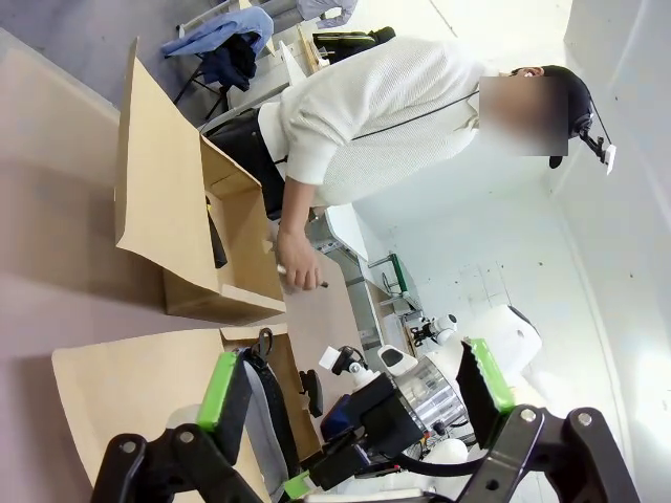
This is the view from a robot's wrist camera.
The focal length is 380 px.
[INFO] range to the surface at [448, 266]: 142.0 in.
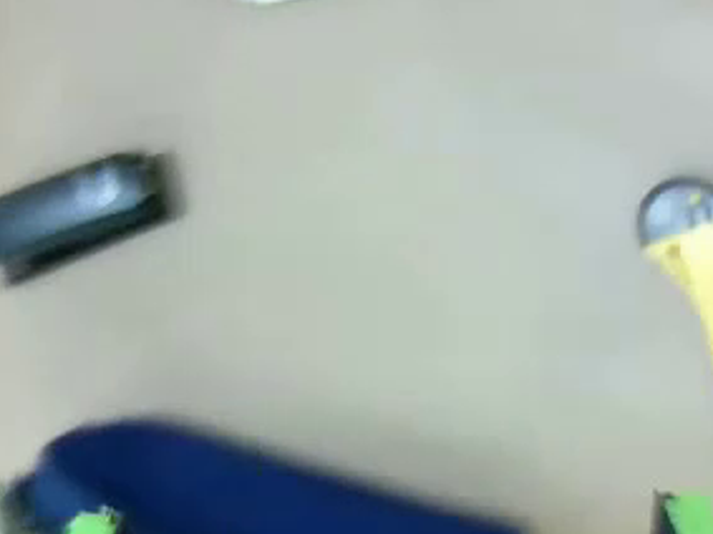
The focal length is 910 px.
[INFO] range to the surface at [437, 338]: 14.5 in.
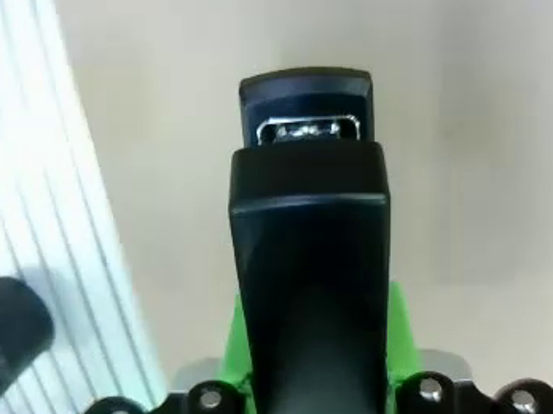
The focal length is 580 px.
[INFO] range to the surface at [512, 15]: 7.9 in.
